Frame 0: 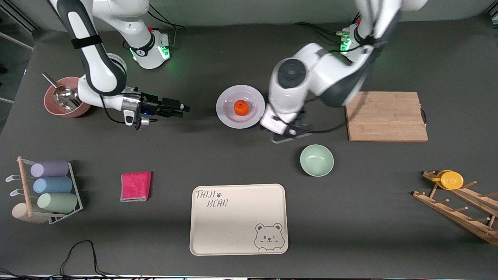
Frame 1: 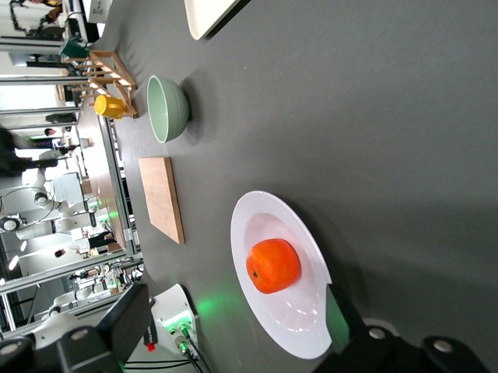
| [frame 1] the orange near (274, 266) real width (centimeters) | 6.5 |
